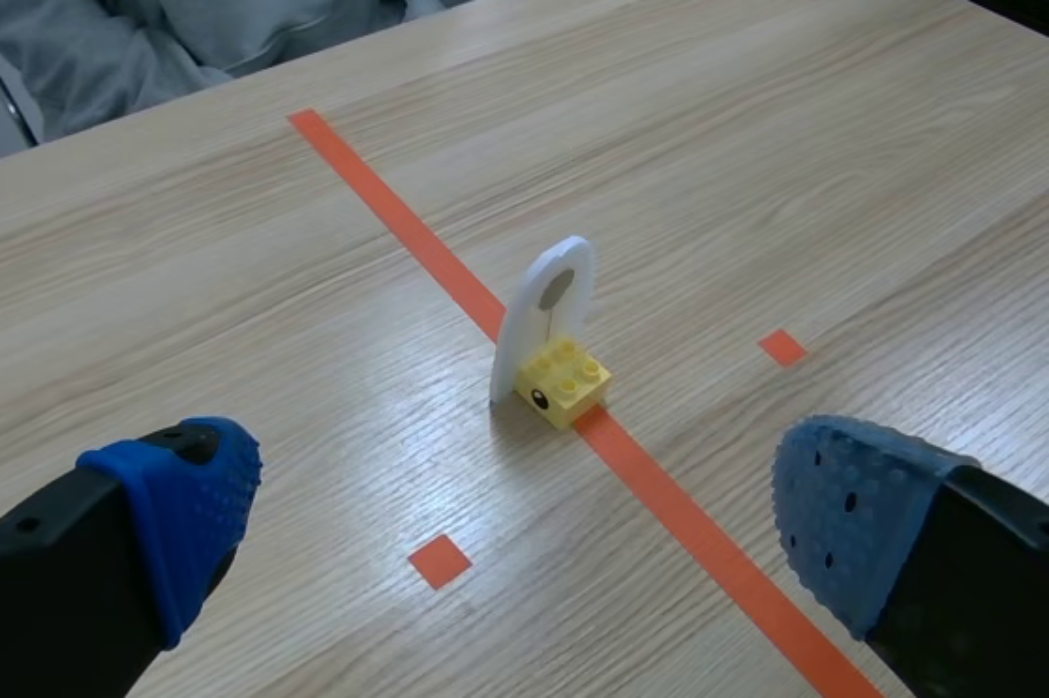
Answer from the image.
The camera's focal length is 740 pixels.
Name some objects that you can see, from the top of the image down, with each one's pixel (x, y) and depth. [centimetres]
white plastic piece: [524, 329]; 33.3 cm
orange tape square: [779, 344]; 39.0 cm
yellow toy block: [562, 379]; 34.8 cm
orange tape square: [440, 561]; 32.0 cm

